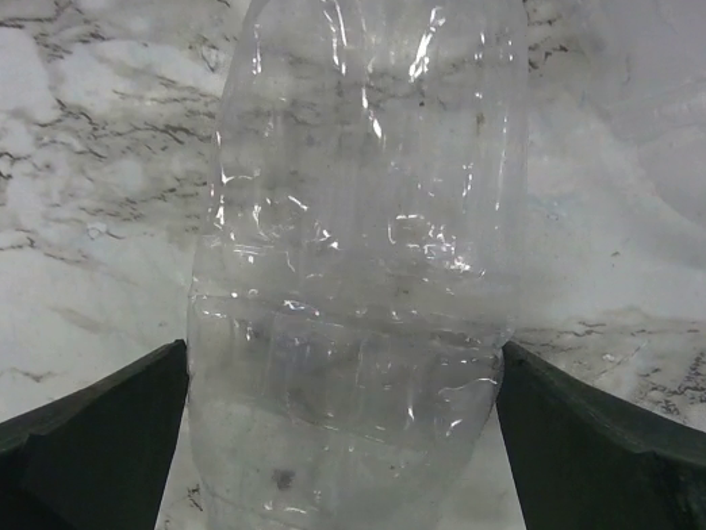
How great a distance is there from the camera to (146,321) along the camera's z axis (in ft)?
0.59

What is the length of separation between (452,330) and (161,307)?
0.10 m

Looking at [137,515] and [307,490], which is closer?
[137,515]

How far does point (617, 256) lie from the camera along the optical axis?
0.503 feet

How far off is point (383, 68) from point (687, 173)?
9.1 centimetres

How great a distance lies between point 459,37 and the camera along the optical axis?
0.15 meters

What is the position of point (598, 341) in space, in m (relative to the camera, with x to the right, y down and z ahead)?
(0.074, 0.023, 0.158)

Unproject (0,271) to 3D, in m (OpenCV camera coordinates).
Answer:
(-0.125, 0.002, 0.187)

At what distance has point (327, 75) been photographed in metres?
0.16

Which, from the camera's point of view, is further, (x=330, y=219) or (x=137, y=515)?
(x=330, y=219)

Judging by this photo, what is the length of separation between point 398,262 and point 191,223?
0.07 metres

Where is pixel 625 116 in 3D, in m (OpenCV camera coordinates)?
(0.076, -0.041, 0.147)

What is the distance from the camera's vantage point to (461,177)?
6.17 inches

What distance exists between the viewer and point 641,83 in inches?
5.71

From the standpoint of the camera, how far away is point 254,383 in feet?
0.58

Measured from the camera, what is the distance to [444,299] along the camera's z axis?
16.3 centimetres

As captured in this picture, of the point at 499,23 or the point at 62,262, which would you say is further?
the point at 62,262

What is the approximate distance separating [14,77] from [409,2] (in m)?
0.13

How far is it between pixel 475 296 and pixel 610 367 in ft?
0.15

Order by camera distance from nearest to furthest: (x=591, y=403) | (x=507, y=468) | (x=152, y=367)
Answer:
1. (x=591, y=403)
2. (x=152, y=367)
3. (x=507, y=468)

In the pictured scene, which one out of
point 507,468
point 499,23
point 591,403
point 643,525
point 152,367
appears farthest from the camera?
point 507,468

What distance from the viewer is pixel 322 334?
0.17m
